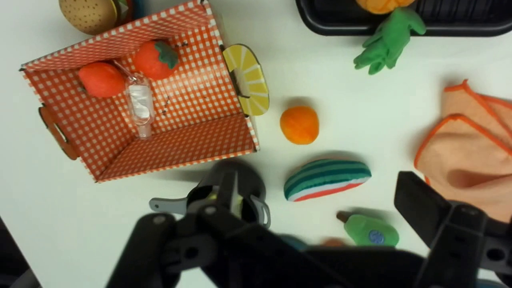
Give your best guess for how wide the orange ball at (299, 125) is. In centimetres, please. No need to be exact. Just the number. 5
What's the straight distance from the red-checked carton box at (196, 146) over to the orange ball at (299, 125)? In centimetres, please. No need to be exact. Just the number. 14
Looking at this photo, what's the depth of the red-checked carton box at (196, 146)? In centimetres, please. No need to be exact. Just the number. 40
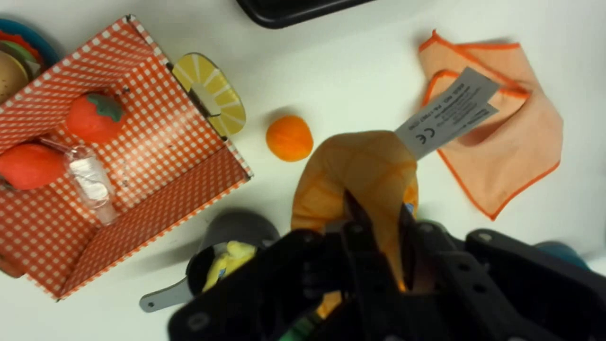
What's the straight distance from the orange ball at (290, 138) over to the plush at (369, 166)? In centimetres, please. No need to be exact. Just the number. 25
Looking at this photo, what's the depth of the orange ball at (290, 138)? In centimetres, please. No need to be exact. Just the number. 40
